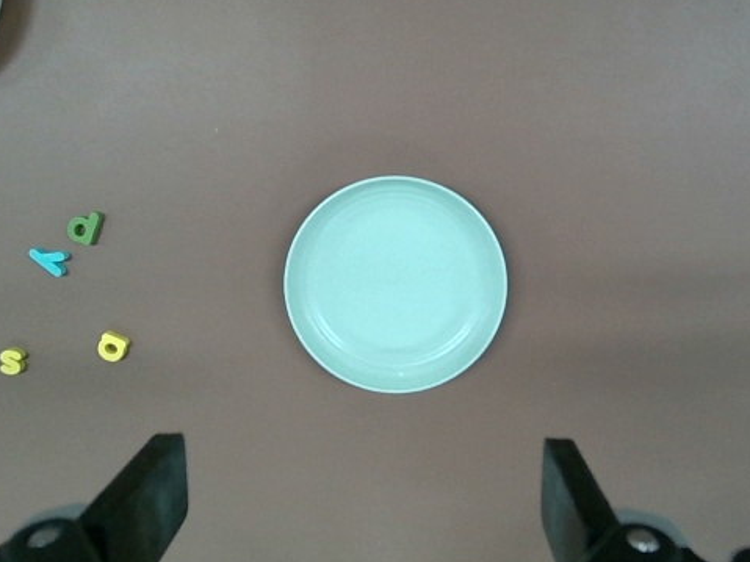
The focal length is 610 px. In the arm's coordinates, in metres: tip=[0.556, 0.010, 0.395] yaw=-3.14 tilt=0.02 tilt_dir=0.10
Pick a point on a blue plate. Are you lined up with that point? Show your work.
Blue plate: pixel (396, 268)
Where the gripper would land: (400, 245)
Error right in the picture ≈ -0.004 m
Error up in the picture ≈ -0.021 m
Picture right, in the arm's axes = (cos(yaw), sin(yaw)) = (cos(-3.14), sin(-3.14)) = (-1.000, -0.002)
Picture up, in the arm's axes = (-sin(yaw), cos(yaw)) = (0.002, -1.000)
Move = error right · picture right + error up · picture up = -0.004 · (-1.000, -0.002) + (-0.021) · (0.002, -1.000) = (0.004, 0.021) m
New position = tip + move = (0.556, 0.010) + (0.004, 0.021) = (0.560, 0.031) m
Length of the move = √(0.004² + 0.021²) = 0.021 m
Lined up (within 0.02 m)? 0.021 ≥ 0.02, so no
